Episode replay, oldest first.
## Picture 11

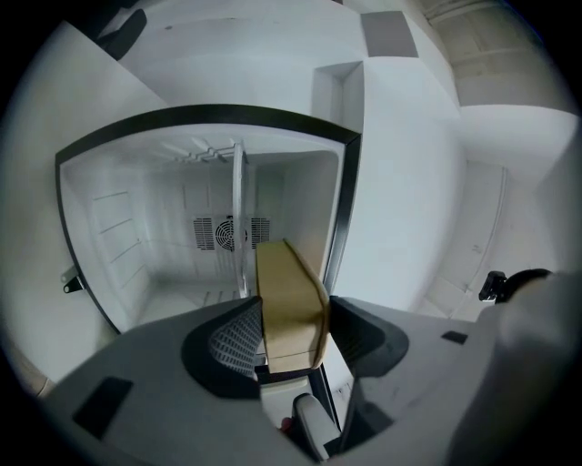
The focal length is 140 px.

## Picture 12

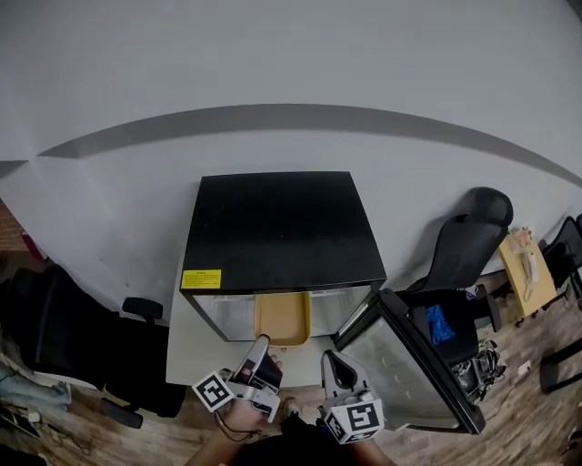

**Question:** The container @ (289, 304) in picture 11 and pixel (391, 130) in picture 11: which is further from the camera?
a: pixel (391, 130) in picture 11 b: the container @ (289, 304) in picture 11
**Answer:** a

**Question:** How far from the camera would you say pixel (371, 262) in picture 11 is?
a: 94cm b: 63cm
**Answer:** b

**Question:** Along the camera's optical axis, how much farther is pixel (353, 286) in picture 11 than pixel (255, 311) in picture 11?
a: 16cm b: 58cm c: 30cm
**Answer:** b

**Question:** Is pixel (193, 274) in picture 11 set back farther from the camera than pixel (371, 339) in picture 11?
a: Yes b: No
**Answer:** a

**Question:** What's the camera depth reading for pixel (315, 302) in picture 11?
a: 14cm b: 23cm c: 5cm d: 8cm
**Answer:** d

